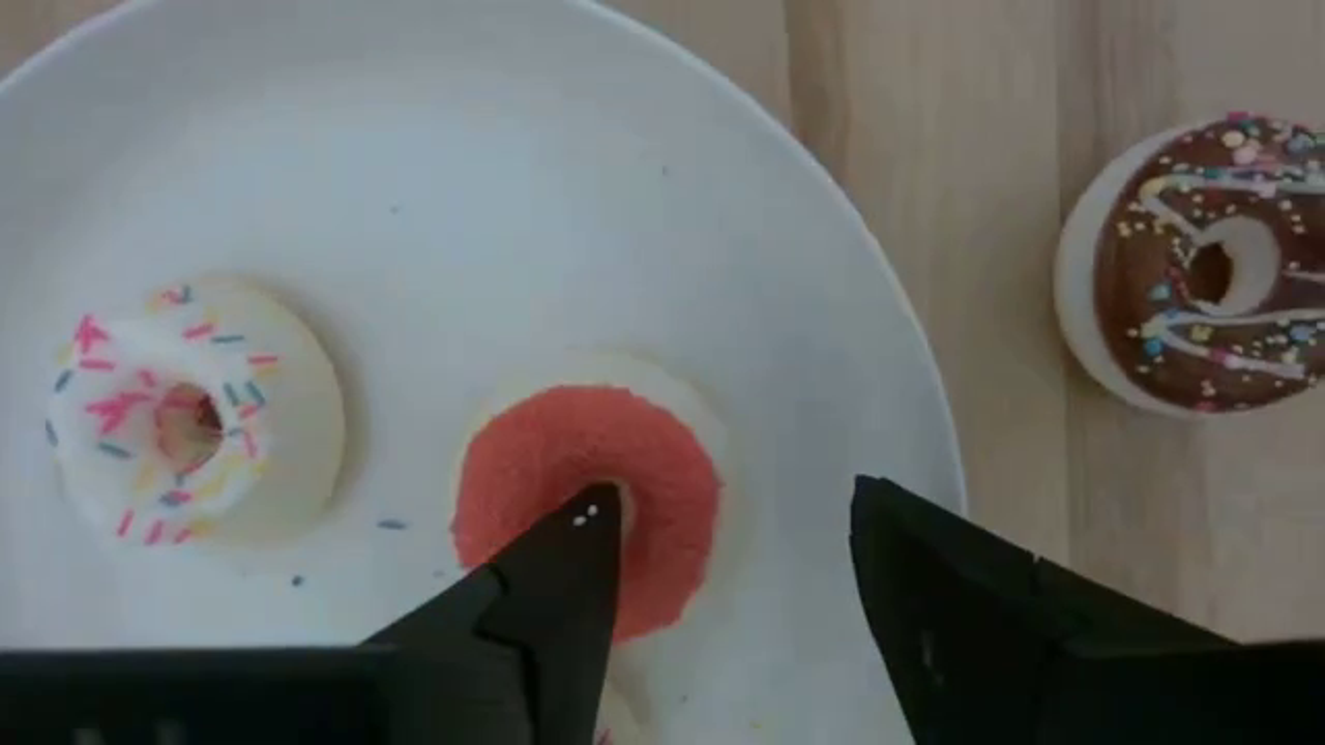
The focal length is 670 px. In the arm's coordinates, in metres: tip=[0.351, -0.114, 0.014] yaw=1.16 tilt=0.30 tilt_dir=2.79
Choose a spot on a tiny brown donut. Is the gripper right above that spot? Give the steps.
Tiny brown donut: at (1212, 261)
Going straight down, the gripper lands at: (729, 493)
Gap right in the picture ~ 0.083 m
Gap up in the picture ~ 0.038 m
Picture right, in the arm's axes = (cos(yaw), sin(yaw)) = (cos(1.16), sin(1.16)) = (0.399, 0.917)
Picture up, in the arm's axes = (-sin(yaw), cos(yaw)) = (-0.917, 0.399)
Move = gap right * picture right + gap up * picture up = 0.083 * (0.399, 0.917) + 0.038 * (-0.917, 0.399) = (-0.002, 0.091) m
Goal = tip + move = (0.351, -0.114) + (-0.002, 0.091) = (0.349, -0.023) m
Length of the move = sqrt((-0.002)**2 + 0.091**2) = 0.091 m
Lined up (within 0.02 m)? 0.091 >= 0.02, so no
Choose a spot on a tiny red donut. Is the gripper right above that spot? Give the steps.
Tiny red donut: at (653, 466)
Going straight down, the gripper lands at: (729, 493)
Gap right in the picture ~ -0.012 m
Gap up in the picture ~ 0.006 m
Picture right, in the arm's axes = (cos(yaw), sin(yaw)) = (cos(1.16), sin(1.16)) = (0.399, 0.917)
Picture up, in the arm's axes = (-sin(yaw), cos(yaw)) = (-0.917, 0.399)
Move = gap right * picture right + gap up * picture up = -0.012 * (0.399, 0.917) + 0.006 * (-0.917, 0.399) = (-0.010, -0.009) m
Goal = tip + move = (0.351, -0.114) + (-0.010, -0.009) = (0.341, -0.123) m
Length of the move = sqrt((-0.010)**2 + (-0.009)**2) = 0.013 m
Lined up (within 0.02 m)? 0.013 < 0.02, so yes
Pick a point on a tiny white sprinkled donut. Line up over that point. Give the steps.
Tiny white sprinkled donut: at (187, 416)
Going straight down, the gripper lands at: (729, 493)
Gap right in the picture ~ -0.094 m
Gap up in the picture ~ 0.013 m
Picture right, in the arm's axes = (cos(yaw), sin(yaw)) = (cos(1.16), sin(1.16)) = (0.399, 0.917)
Picture up, in the arm's axes = (-sin(yaw), cos(yaw)) = (-0.917, 0.399)
Move = gap right * picture right + gap up * picture up = -0.094 * (0.399, 0.917) + 0.013 * (-0.917, 0.399) = (-0.049, -0.081) m
Goal = tip + move = (0.351, -0.114) + (-0.049, -0.081) = (0.302, -0.195) m
Length of the move = sqrt((-0.049)**2 + (-0.081)**2) = 0.095 m
Already lined up (within 0.02 m)? 0.095 >= 0.02, so no
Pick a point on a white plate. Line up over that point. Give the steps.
White plate: at (415, 145)
Going straight down, the gripper lands at: (729, 493)
Gap right in the picture ~ -0.055 m
Gap up in the picture ~ 0.060 m
Picture right, in the arm's axes = (cos(yaw), sin(yaw)) = (cos(1.16), sin(1.16)) = (0.399, 0.917)
Picture up, in the arm's axes = (-sin(yaw), cos(yaw)) = (-0.917, 0.399)
Move = gap right * picture right + gap up * picture up = -0.055 * (0.399, 0.917) + 0.060 * (-0.917, 0.399) = (-0.077, -0.026) m
Goal = tip + move = (0.351, -0.114) + (-0.077, -0.026) = (0.274, -0.140) m
Length of the move = sqrt((-0.077)**2 + (-0.026)**2) = 0.081 m
Already lined up (within 0.02 m)? 0.081 >= 0.02, so no
